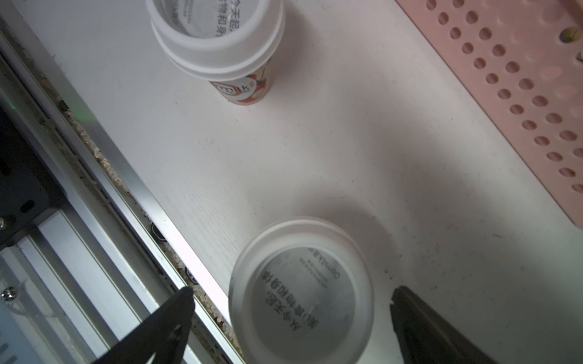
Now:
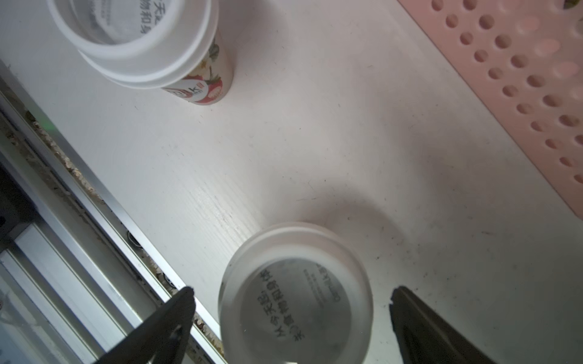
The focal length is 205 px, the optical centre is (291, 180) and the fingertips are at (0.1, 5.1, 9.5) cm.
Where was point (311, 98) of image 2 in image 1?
[341, 106]
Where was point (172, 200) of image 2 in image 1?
[204, 193]
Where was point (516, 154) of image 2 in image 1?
[519, 165]
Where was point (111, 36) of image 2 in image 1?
[190, 32]
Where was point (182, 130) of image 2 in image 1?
[219, 127]
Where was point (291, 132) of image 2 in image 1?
[321, 135]
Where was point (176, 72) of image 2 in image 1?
[243, 69]
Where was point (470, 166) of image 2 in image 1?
[480, 175]
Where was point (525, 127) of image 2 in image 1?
[529, 141]
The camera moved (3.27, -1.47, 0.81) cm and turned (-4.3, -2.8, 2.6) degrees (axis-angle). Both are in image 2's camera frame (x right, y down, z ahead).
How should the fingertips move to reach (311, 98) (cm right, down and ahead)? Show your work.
Same point in image 1: (341, 106)
Lens distortion: small
Corrected for the turn = (341, 106) rotated by (4.3, 2.8, -2.6) degrees = (350, 84)
Disparity in x = 350 − 311 = 39 px
Pixels from centre = 350 − 291 = 59 px
Depth = (focal length × move right − pixels from centre × move ahead) / disparity = (205 × 3.27 − 59 × 0.81) / 39 = (670.35 − 47.79) / 39 = 622.56 / 39 = 16.0 cm
Right of the camera ≈ 1.5 cm
Down from the camera ≈ -5.9 cm
Offset = (right, down, depth) − fingertips = (1.5, -5.9, 16.0) − (0.1, 5.1, 9.5) = (1.4, -11.0, 6.5) cm
Between the fingers? no
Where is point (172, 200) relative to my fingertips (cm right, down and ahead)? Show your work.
Same point in image 1: (204, 193)
Lens distortion: small
Corrected for the turn = (204, 193) rotated by (4.3, 2.8, -2.6) degrees = (216, 181)
Disparity in x = 216 − 172 = 44 px
Pixels from centre = 216 − 291 = -75 px
Depth = (focal length × move right − pixels from centre × move ahead) / disparity = (205 × 3.27 − (-75) × 0.81) / 44 = (670.35 − (-60.75)) / 44 = 731.1 / 44 = 16.6 cm
Right of the camera = (x − centre x) × depth / focal length = (172 − 291) × 16.6 / 205 = -9.6 cm
Down from the camera = (y − centre y) × depth / focal length = (200 − 180) × 16.6 / 205 = 1.6 cm
Offset = (right, down, depth) − fingertips = (-9.6, 1.6, 16.6) − (0.1, 5.1, 9.5) = (-9.7, -3.5, 7.1) cm
Between the fingers? no
